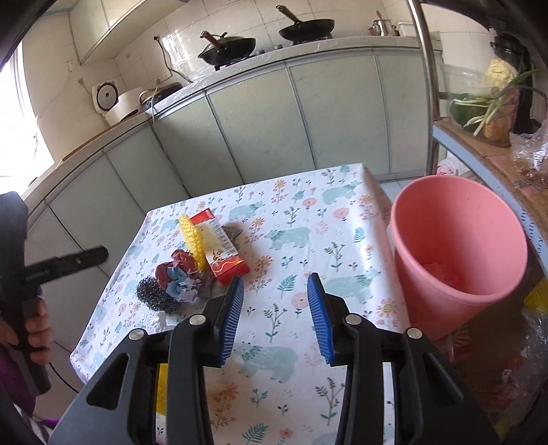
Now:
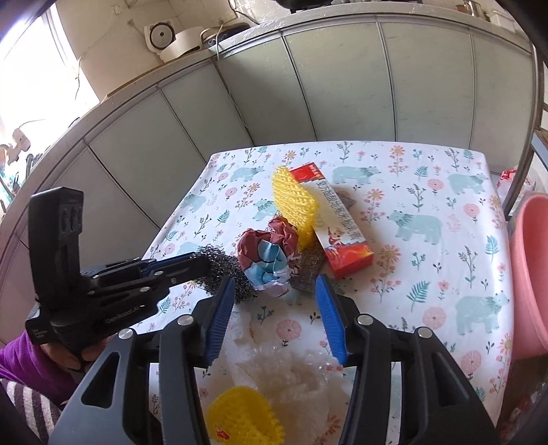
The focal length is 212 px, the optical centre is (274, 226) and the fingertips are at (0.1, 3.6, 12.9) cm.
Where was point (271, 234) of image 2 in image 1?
[173, 261]
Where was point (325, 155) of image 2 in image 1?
[226, 201]
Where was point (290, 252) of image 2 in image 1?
[188, 269]
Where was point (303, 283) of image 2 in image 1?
[202, 291]
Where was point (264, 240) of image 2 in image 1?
[169, 267]
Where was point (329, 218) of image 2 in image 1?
[214, 244]
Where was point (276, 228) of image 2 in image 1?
[175, 257]
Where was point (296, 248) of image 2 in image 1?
[194, 266]
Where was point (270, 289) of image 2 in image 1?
[184, 296]
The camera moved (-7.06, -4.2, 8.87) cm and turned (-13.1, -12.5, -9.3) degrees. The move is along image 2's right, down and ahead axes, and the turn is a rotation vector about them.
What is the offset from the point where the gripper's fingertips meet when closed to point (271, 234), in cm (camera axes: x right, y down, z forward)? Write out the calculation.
Match in image 1: (173, 261)
Lens distortion: too large to triangulate
Estimated depth ≈ 17.0 cm
Right of the camera = (x - centre x) · depth / focal length = (271 - 274) · 17.0 / 212 = -0.2 cm
Down from the camera = (y - centre y) · depth / focal length = (234 - 226) · 17.0 / 212 = 0.6 cm
Offset = (right, down, depth) - fingertips = (-0.2, 0.6, 17.0) - (0.1, 3.6, 12.9) = (-0.3, -3.0, 4.1) cm
Is that point where the fingertips would close? no
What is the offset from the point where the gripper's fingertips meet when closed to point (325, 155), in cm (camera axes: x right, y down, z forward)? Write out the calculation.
Match in image 1: (226, 201)
Lens distortion: too large to triangulate
Estimated depth ≈ 30.9 cm
Right of the camera ≈ 7.9 cm
Down from the camera ≈ -10.9 cm
Offset = (right, down, depth) - fingertips = (7.9, -10.9, 30.9) - (0.1, 3.6, 12.9) = (7.8, -14.5, 18.0) cm
Is that point where the fingertips would close? no
